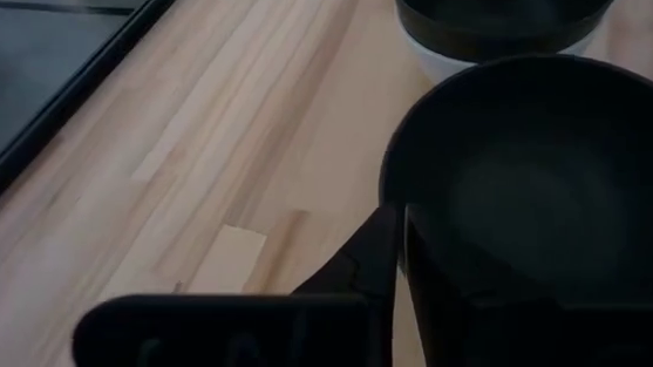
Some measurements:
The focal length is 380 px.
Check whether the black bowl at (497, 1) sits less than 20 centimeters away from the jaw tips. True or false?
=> false
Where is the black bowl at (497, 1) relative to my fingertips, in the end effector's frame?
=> 9.9 centimeters right; 7.3 centimeters up; 26.1 centimeters forward
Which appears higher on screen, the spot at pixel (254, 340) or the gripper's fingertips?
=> the gripper's fingertips
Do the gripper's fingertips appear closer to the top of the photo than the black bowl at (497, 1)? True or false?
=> false
